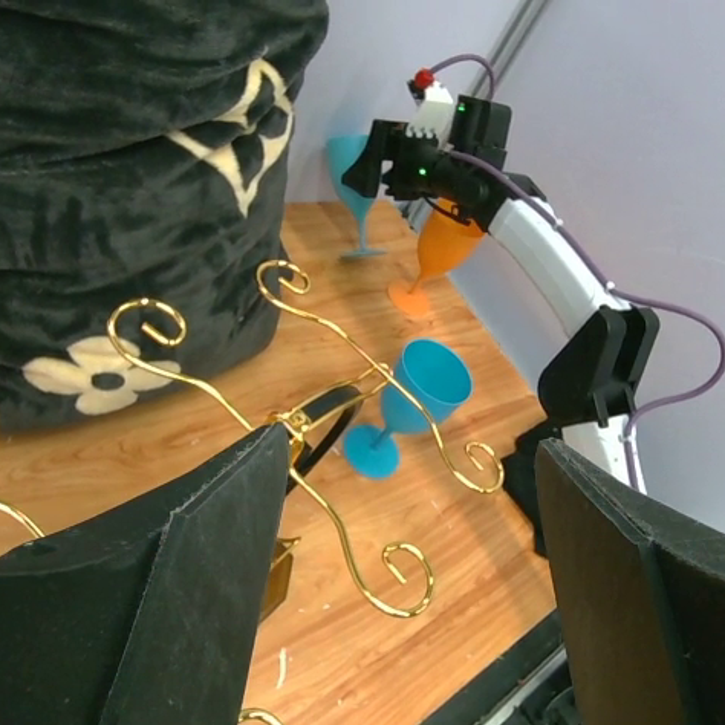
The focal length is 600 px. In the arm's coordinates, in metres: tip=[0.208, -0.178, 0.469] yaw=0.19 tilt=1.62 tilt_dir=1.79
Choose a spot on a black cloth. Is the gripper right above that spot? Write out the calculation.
Black cloth: pixel (101, 141)
Where the gripper would land: below the picture
Gap right in the picture ≈ -0.158 m
Gap up in the picture ≈ 0.268 m
Picture right, in the arm's axes = (cos(yaw), sin(yaw)) = (cos(0.19), sin(0.19)) = (0.982, 0.189)
Picture up, in the arm's axes = (-sin(yaw), cos(yaw)) = (-0.189, 0.982)
Move = gap right * picture right + gap up * picture up = -0.158 * (0.982, 0.189) + 0.268 * (-0.189, 0.982) = (-0.206, 0.233) m
Target = tip + move = (0.208, -0.178) + (-0.206, 0.233) = (0.002, 0.055) m
Length of the move = sqrt((-0.206)^2 + 0.233^2) = 0.311 m
Lined up (within 0.02 m)? 0.311 >= 0.02, so no
